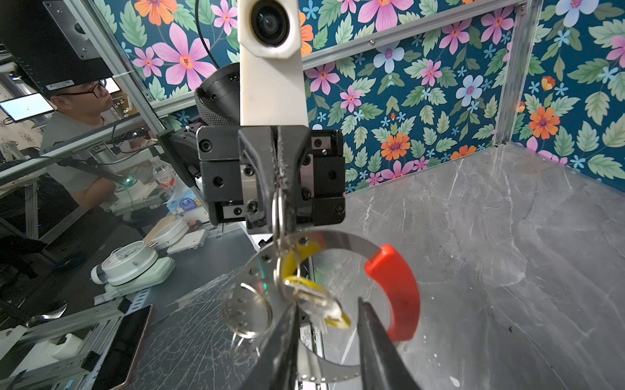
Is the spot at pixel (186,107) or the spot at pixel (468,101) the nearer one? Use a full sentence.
Looking at the spot at pixel (186,107) and the spot at pixel (468,101), the camera sits closer to the spot at pixel (186,107).
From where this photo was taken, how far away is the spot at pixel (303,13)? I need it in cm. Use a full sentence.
Measured from the camera, the spot at pixel (303,13) is 52.9 centimeters away.
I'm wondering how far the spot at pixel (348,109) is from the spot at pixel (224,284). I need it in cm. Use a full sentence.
distance from the spot at pixel (224,284) to the spot at pixel (348,109) is roughly 56.7 centimeters
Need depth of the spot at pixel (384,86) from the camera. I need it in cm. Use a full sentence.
The distance from the camera to the spot at pixel (384,86) comes out to 64.8 centimeters.
